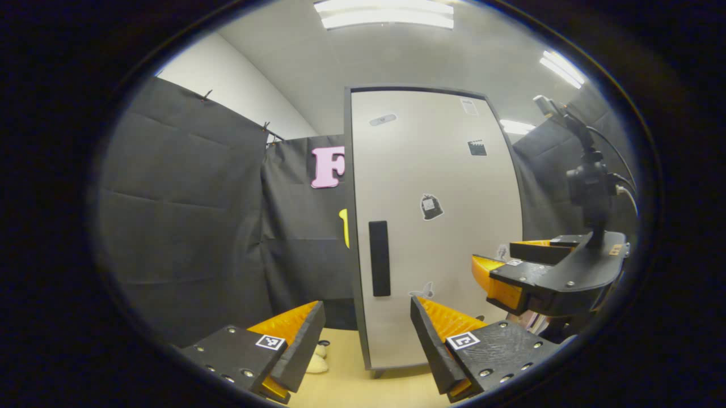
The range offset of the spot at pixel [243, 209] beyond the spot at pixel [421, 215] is 58.5 cm.
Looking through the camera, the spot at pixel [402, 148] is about 35.8 cm away.
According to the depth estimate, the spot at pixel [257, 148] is 111.9 cm from the camera.
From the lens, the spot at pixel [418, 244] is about 33.3 cm away.
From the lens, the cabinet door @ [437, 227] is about 33.5 cm away.
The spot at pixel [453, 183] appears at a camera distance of 34.3 cm.
